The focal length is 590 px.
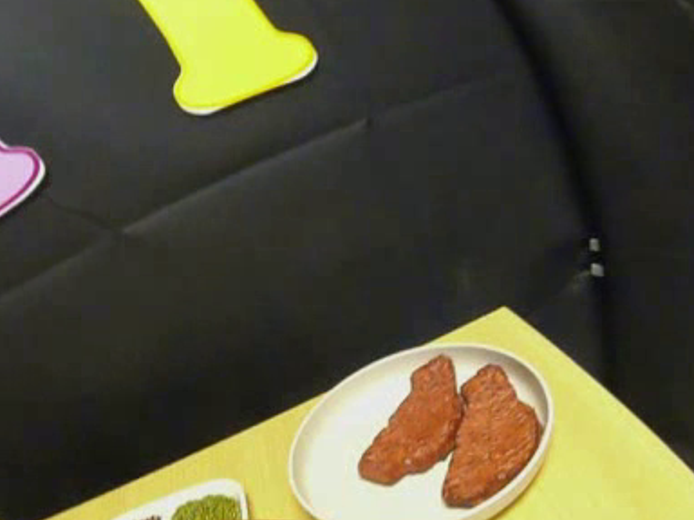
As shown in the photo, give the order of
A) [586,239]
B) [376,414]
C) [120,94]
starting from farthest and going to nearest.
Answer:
[586,239], [120,94], [376,414]

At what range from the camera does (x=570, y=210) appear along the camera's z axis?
757 millimetres

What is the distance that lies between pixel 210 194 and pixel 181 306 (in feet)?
0.479

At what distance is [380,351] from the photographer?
2.326ft

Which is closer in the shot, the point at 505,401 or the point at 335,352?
the point at 505,401

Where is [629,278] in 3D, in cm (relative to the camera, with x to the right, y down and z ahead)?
(38.3, -0.1, 71.9)

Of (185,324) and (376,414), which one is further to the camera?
(185,324)

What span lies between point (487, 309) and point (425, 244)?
5.16 inches

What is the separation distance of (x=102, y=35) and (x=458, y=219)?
462mm

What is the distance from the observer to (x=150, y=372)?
24.66 inches

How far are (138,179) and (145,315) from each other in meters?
0.173

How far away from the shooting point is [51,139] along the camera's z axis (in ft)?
1.809

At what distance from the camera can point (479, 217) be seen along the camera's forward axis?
0.717m

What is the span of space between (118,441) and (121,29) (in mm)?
552

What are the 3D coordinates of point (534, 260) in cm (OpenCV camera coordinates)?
(25.1, -1.2, 75.5)

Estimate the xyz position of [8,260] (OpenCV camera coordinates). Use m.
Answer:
(-0.359, -0.016, 0.555)

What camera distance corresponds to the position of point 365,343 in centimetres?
70.2

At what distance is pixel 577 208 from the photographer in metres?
0.758

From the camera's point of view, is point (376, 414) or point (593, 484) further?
point (376, 414)

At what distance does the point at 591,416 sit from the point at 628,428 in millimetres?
32

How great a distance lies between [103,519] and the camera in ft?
1.547

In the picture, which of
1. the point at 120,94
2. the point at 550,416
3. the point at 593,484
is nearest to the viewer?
the point at 593,484

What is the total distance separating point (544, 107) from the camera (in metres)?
0.716
